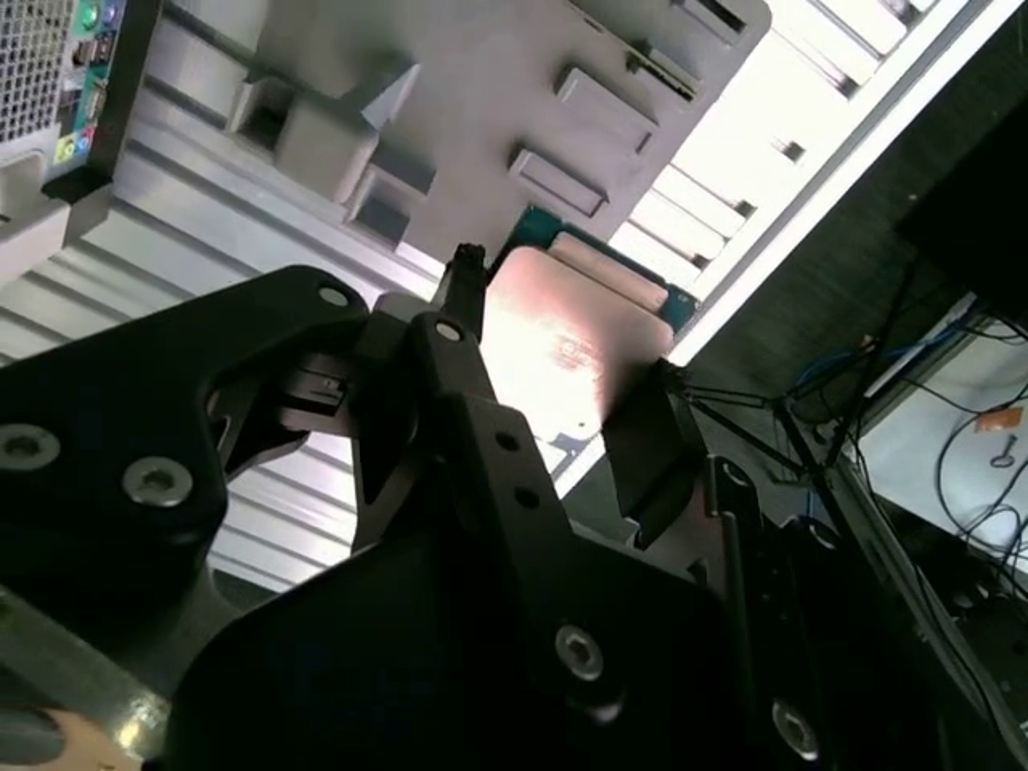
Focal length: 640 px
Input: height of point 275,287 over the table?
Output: Its height is 28.2 centimetres.
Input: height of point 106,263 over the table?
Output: Its height is 0.0 centimetres.
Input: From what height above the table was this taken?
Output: It's 37.3 centimetres up.
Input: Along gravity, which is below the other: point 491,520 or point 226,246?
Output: It's point 226,246.
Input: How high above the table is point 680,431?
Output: Its height is 26.9 centimetres.
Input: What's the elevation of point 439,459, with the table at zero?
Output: Its height is 30.8 centimetres.
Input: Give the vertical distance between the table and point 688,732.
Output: Its height is 33.9 centimetres.
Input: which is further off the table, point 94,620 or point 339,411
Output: Point 94,620 is higher.
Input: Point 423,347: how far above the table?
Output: It's 28.5 centimetres up.
